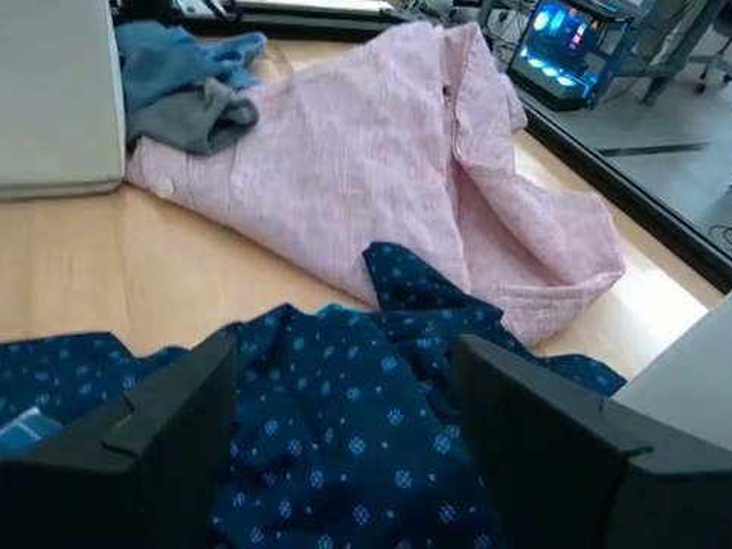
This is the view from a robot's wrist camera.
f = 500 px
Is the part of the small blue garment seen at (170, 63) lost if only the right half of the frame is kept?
yes
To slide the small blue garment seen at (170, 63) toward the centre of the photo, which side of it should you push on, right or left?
left
